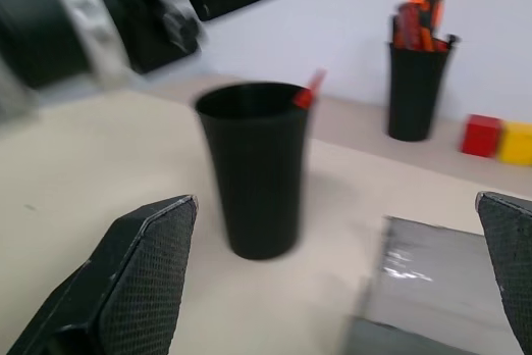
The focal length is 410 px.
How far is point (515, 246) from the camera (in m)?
0.09
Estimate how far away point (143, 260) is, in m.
0.07
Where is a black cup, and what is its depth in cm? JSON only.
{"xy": [255, 207], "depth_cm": 27.0}
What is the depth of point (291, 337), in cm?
23.5
